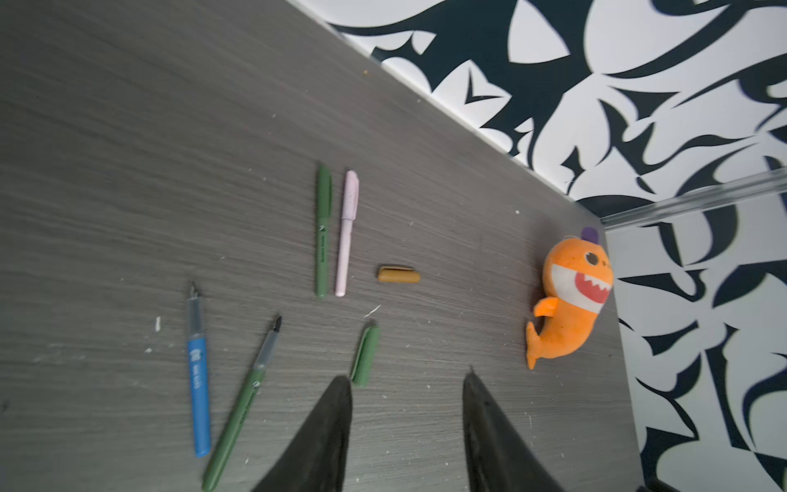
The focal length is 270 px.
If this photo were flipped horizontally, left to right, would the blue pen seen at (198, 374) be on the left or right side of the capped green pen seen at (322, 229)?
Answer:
right
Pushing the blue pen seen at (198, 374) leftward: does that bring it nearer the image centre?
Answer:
no
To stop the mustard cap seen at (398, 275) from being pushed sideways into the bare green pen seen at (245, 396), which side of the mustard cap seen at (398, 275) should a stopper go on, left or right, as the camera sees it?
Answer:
left
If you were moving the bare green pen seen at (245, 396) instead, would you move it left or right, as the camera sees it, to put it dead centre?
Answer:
right
